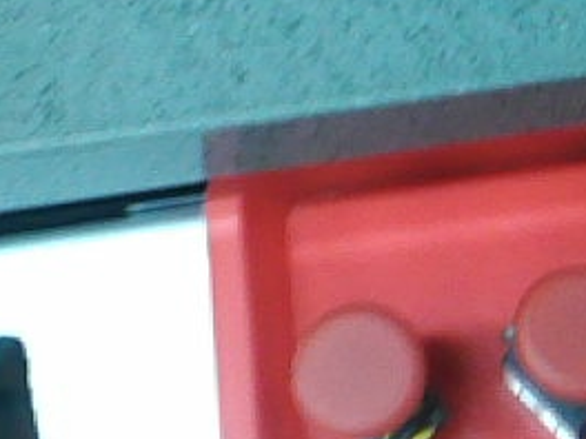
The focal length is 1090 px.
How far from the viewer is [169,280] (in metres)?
0.410

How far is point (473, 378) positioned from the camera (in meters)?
0.375

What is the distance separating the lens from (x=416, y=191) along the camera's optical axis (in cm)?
39.9

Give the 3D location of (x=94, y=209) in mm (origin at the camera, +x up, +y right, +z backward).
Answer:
(4, -74, -419)

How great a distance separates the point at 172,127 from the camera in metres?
0.324

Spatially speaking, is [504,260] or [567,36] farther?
[504,260]

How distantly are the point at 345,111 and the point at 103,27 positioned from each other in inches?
3.22

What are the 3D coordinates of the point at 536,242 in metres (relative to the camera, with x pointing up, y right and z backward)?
(-0.008, 0.086, -0.386)

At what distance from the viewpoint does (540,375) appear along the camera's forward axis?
30.0 cm

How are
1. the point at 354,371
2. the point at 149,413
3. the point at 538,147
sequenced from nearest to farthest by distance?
the point at 354,371 < the point at 538,147 < the point at 149,413

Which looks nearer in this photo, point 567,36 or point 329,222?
point 567,36

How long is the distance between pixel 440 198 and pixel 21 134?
0.150 meters

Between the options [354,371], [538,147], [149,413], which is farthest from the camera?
[149,413]

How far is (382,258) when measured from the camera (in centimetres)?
39.5

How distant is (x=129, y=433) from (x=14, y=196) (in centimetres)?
9.3

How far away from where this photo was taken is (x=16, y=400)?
0.110 m

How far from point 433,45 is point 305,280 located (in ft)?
0.375

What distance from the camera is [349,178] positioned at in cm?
38.4

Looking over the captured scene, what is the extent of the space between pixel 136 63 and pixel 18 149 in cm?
4.2

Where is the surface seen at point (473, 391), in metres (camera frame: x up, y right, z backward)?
(-0.058, 0.061, -0.373)

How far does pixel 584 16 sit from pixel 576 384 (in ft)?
0.348

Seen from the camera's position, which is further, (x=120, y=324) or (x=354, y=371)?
(x=120, y=324)

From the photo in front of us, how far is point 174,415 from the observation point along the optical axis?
1.289ft
